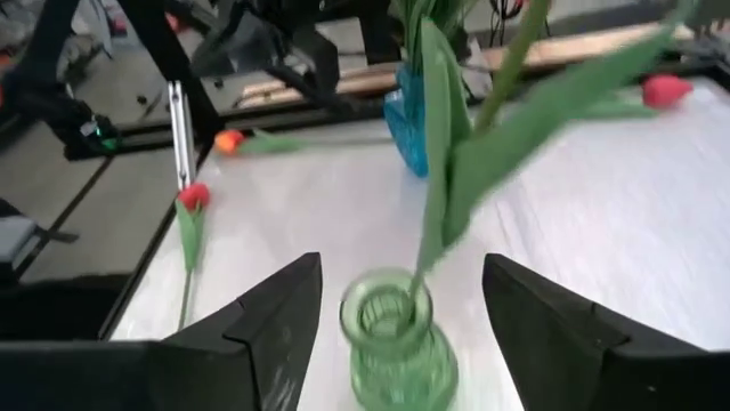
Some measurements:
Q1. With two side-by-side cameras at this spot, which would have the smaller pixel offset between views: the green vase near (404,370) or the small blue vase near (404,104)?
A1. The small blue vase

Q2. A scan reads the image's pixels row by row starting from the bottom. Which does it reach first, the green vase near (404,370) or the small blue vase near (404,104)?
A2. The green vase

